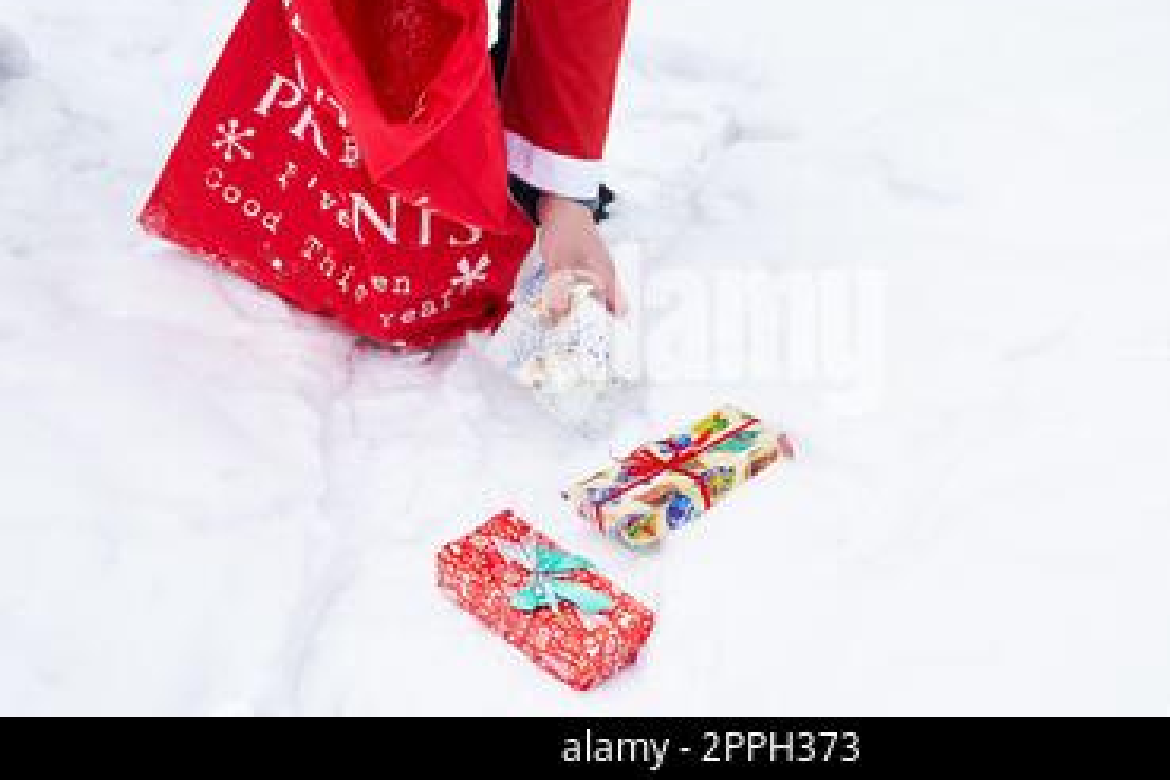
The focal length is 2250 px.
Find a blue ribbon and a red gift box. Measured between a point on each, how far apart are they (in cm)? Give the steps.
Blue ribbon: at (553, 581), depth ≈ 218.1 cm
Red gift box: at (543, 600), depth ≈ 215.6 cm
Difference across the image ≈ 1.7 cm
Depth difference = 218.1 - 215.6 = 2.5 cm
Distance = √(difference across the image² + depth difference²) = √(1.7² + 2.5²) = 3.0 cm
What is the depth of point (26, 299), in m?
2.452
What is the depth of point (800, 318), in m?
2.556
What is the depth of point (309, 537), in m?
2.235
